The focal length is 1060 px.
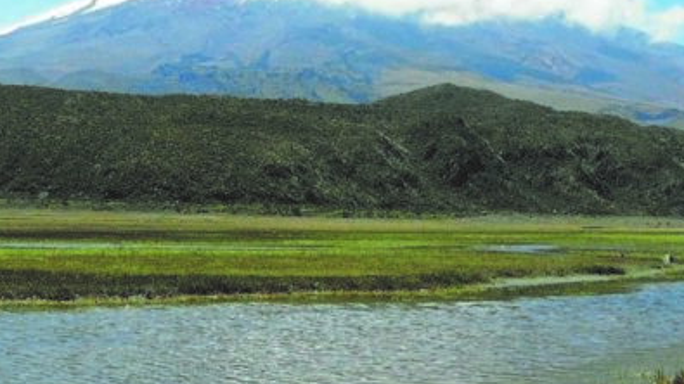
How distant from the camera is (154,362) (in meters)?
35.5

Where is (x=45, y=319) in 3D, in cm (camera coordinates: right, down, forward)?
(-1276, 547, 4604)

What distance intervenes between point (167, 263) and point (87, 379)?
122 ft

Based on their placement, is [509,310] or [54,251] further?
[54,251]

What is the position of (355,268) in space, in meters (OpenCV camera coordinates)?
(0.91, 5.14, 71.59)

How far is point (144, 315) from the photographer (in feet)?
158

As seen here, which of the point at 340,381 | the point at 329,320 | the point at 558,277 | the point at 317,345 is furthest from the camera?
the point at 558,277

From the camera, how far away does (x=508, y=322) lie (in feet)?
163

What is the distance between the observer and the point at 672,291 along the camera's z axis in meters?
68.3

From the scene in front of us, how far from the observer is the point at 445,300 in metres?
59.5

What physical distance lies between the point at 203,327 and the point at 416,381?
541 inches

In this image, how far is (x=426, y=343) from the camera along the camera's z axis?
42.2 m

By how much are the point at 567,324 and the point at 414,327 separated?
7670mm

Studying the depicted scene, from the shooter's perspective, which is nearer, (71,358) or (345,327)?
(71,358)

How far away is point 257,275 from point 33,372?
31.6 metres

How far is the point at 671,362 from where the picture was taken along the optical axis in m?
38.6

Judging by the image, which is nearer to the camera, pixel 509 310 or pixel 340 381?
pixel 340 381

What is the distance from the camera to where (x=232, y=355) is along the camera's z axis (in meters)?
37.7

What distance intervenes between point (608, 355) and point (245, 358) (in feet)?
44.7

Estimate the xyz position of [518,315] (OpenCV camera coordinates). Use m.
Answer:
(8.60, 6.02, 52.44)

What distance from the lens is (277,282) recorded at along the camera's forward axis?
203ft

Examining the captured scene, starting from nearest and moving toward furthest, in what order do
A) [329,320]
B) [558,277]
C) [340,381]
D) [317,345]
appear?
[340,381], [317,345], [329,320], [558,277]

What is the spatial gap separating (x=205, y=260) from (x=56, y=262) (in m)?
10.6
